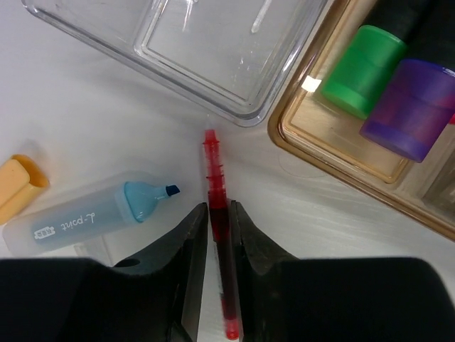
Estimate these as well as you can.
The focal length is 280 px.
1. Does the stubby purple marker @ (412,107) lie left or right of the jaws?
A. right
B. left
A. right
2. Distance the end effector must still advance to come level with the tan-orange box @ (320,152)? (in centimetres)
1.9 cm
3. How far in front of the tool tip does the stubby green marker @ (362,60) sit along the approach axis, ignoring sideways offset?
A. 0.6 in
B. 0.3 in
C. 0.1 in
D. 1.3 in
D. 1.3 in
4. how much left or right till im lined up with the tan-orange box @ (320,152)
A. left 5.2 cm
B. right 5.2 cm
B. right 5.2 cm
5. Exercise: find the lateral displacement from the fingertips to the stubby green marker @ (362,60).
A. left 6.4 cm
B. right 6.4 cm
B. right 6.4 cm
